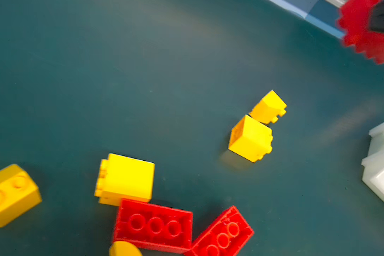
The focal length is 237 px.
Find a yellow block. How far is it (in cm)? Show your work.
Position in the image: (125, 178)
Endpoints: (98, 177), (152, 187)
Size in the image = sqrt((152 - 98)^2 + (187 - 177)^2) = 55 px
Actual size: about 4.4 cm
Depth = focal length * actual size / size in the image = 237 * 4.4 / 55 = 19.0 cm
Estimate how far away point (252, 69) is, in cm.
37.7
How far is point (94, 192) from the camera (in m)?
0.207
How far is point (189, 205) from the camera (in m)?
0.238
